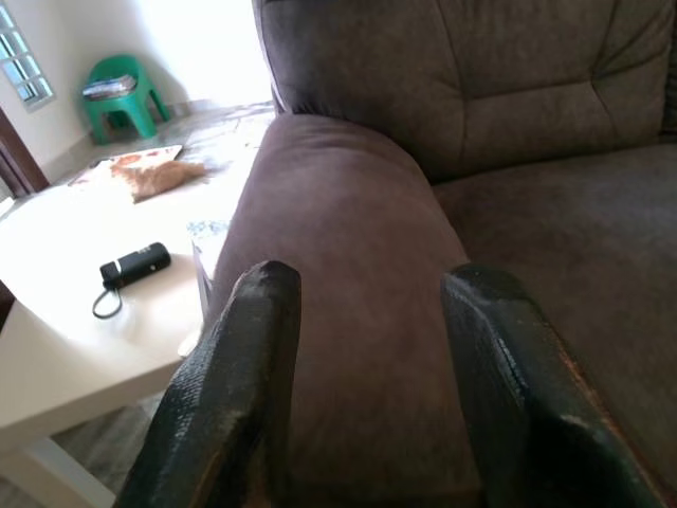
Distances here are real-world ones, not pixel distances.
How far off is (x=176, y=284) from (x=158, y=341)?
14.1 cm

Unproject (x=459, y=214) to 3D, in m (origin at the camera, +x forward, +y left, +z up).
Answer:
(0.640, -0.178, 0.055)

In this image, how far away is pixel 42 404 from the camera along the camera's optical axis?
1.895 feet

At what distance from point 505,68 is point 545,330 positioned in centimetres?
72.1

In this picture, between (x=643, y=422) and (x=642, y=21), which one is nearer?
(x=643, y=422)

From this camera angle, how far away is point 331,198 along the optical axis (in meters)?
0.447

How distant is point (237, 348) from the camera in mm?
64

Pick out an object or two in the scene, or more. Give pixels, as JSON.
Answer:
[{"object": "white wall", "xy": [62, 42]}]

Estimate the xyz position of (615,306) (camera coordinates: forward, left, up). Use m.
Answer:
(0.435, -0.282, -0.057)

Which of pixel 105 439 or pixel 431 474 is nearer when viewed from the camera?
pixel 431 474

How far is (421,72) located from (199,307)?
51.7 cm

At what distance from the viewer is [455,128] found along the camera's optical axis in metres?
0.698

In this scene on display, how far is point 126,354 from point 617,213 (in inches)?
28.14

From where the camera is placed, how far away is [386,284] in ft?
1.117

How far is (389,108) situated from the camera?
2.225ft

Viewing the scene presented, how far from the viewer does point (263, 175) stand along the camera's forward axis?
0.547m

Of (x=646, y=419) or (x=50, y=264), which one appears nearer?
(x=646, y=419)

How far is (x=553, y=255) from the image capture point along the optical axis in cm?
50.5
